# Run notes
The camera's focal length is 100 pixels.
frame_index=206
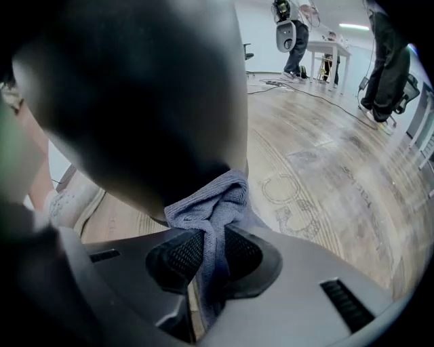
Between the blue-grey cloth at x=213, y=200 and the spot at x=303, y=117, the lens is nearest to the blue-grey cloth at x=213, y=200.
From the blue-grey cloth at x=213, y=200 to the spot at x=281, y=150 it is 7.1 inches.
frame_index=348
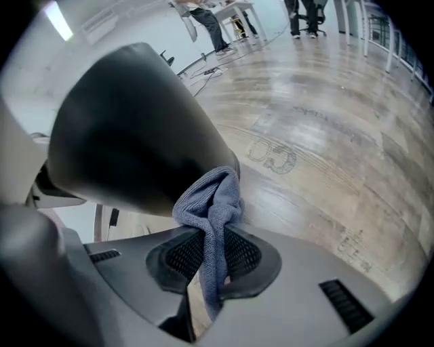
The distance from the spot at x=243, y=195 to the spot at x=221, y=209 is 4.8 inches.
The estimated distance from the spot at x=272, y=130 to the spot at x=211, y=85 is 23.6 inches.
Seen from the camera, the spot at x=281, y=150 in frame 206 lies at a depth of 7.5 inches.
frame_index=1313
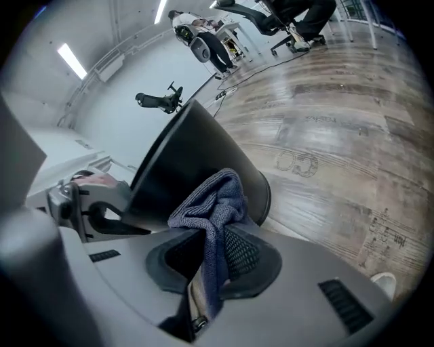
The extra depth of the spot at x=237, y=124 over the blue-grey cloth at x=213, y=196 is 15.3 inches.
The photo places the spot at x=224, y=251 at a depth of 3.8 inches.
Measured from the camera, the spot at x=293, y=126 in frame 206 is 9.7 inches away.
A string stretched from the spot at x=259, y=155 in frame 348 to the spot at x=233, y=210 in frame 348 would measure 6.6 inches.
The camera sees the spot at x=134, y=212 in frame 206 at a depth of 6.3 inches.
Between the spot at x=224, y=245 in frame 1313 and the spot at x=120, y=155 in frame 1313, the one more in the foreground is the spot at x=224, y=245 in frame 1313.
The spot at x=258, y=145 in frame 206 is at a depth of 8.4 inches.
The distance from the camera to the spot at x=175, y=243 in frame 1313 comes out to 2.4 inches.
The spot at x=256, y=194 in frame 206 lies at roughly 5.7 inches from the camera.
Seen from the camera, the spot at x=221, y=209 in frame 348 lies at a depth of 3.9 inches.
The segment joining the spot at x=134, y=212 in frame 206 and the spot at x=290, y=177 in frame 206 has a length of 11.5 inches.
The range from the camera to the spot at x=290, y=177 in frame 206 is 5.9 inches.
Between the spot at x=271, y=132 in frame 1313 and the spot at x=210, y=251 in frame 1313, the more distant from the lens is the spot at x=271, y=132 in frame 1313.
